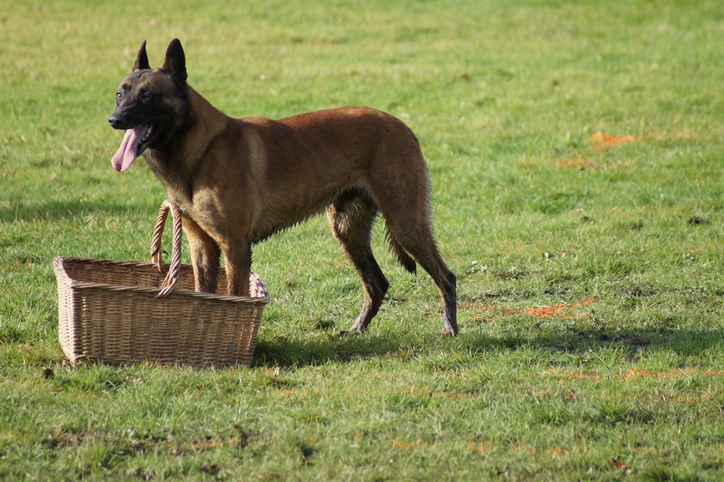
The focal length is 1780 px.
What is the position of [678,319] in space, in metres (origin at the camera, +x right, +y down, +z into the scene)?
(2.32, 0.58, 13.08)

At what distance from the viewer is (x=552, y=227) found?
1783 cm

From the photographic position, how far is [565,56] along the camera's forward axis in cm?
3098

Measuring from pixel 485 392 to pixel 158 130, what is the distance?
2.66 m

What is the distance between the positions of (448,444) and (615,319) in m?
4.54

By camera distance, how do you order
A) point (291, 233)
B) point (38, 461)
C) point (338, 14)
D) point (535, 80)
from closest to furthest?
point (38, 461)
point (291, 233)
point (535, 80)
point (338, 14)

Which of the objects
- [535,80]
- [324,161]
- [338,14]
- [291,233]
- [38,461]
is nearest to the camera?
[38,461]

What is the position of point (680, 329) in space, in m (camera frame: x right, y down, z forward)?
(2.27, 0.63, 12.70)

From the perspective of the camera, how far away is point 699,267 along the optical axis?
15.3 meters

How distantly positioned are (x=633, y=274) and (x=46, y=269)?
4.93m

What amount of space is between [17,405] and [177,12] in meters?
28.4

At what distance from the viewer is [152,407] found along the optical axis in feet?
31.8

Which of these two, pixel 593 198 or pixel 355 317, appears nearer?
pixel 355 317

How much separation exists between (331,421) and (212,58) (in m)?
22.0

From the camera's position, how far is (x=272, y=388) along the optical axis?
1054 cm

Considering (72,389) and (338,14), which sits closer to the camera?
(72,389)

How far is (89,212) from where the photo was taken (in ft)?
59.8

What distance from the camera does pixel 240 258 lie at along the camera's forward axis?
11508 millimetres

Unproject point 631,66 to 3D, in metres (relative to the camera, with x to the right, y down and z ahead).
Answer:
(4.49, -2.91, 29.78)

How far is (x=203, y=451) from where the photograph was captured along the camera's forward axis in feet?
28.7

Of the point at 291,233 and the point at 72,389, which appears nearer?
the point at 72,389

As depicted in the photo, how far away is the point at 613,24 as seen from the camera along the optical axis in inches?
1411

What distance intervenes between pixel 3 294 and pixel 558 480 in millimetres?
6417
